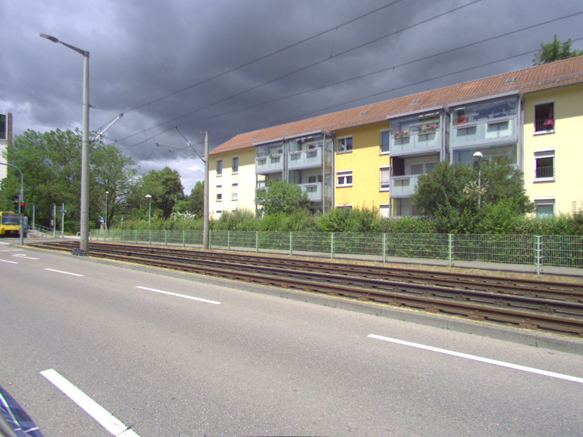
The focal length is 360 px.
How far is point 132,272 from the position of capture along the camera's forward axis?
10.8m

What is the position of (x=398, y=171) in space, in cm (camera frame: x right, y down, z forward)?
(731, -312, 2474)

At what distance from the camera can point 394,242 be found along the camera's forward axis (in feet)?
53.1

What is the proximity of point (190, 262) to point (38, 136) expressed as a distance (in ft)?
195

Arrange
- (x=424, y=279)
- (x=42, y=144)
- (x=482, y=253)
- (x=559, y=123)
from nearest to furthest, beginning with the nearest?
(x=424, y=279), (x=482, y=253), (x=559, y=123), (x=42, y=144)

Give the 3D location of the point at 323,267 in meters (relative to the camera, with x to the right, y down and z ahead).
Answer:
(1.10, 1.64, 12.39)

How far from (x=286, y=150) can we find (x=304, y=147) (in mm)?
1737

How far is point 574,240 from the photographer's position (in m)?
11.8

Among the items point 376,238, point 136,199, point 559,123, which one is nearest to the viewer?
point 376,238

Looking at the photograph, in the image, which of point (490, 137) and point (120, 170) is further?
point (120, 170)

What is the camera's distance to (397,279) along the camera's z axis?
1058cm

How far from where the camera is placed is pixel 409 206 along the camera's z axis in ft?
82.0

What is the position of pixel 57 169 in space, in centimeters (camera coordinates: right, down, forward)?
(-3657, -751, 5664)

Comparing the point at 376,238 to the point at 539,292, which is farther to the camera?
the point at 376,238

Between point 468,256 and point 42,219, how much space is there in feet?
218

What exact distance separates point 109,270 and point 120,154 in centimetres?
6731

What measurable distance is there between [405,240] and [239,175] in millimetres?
23302

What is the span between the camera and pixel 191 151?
21597mm

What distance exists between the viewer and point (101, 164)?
63.4 metres

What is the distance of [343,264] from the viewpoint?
44.9 feet

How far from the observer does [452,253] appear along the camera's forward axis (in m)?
14.6

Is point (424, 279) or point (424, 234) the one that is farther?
point (424, 234)

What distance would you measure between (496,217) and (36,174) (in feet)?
261
